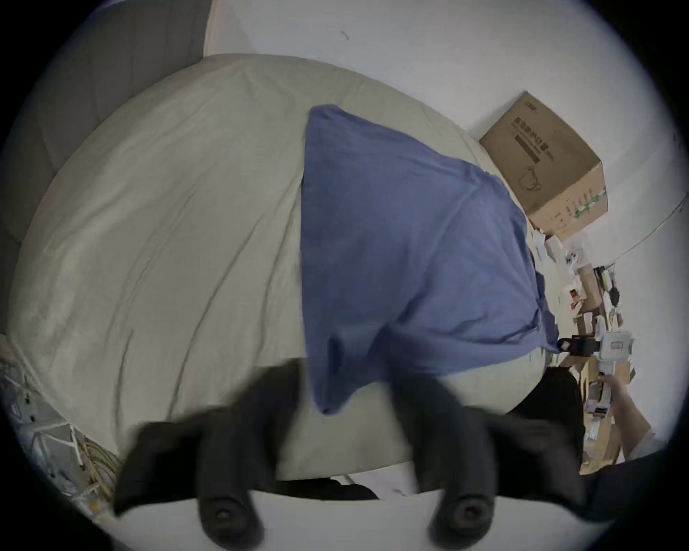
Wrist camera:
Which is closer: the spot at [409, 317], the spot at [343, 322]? spot at [343, 322]
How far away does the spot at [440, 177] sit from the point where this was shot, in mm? 354
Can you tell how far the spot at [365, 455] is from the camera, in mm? 130
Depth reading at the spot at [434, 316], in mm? 207
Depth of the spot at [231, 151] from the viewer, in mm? 195
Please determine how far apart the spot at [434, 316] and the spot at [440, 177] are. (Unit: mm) 302
